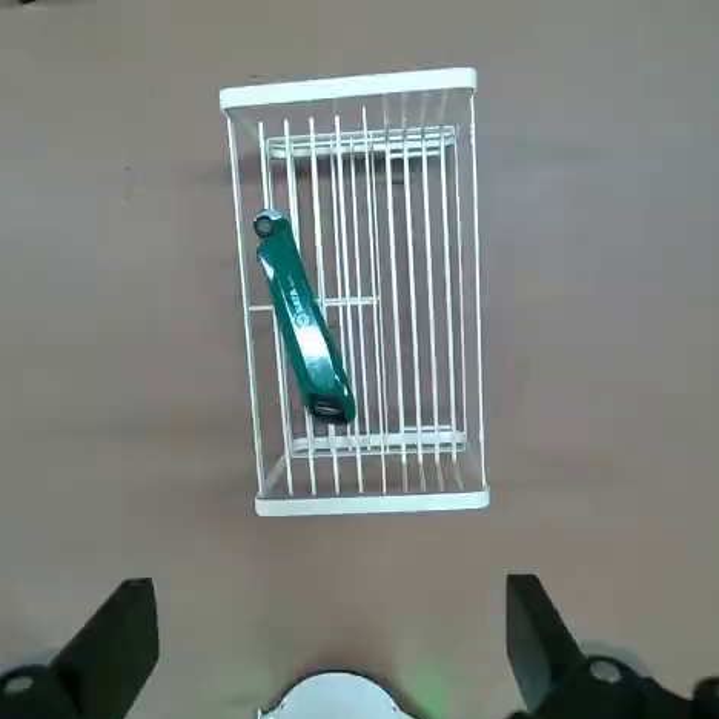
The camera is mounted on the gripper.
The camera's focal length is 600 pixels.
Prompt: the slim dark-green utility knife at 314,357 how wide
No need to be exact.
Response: 3 centimeters, roughly.

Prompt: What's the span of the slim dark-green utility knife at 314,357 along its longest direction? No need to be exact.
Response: Estimated 17 centimeters.

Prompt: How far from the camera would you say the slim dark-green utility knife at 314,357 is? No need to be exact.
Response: 43 centimeters, roughly.

